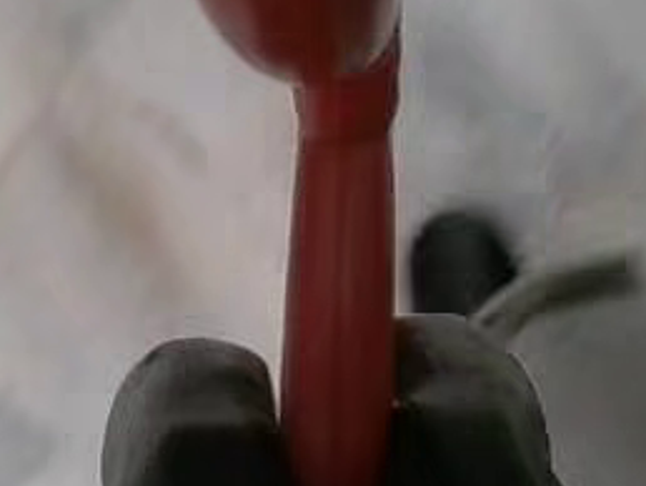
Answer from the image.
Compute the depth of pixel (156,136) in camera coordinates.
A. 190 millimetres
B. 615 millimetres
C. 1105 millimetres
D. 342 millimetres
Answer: B. 615 millimetres
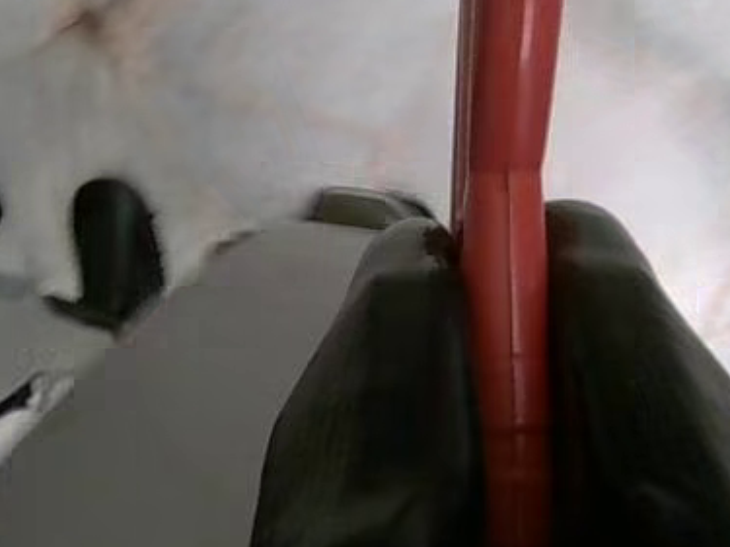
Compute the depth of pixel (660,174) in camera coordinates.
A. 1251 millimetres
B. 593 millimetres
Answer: B. 593 millimetres
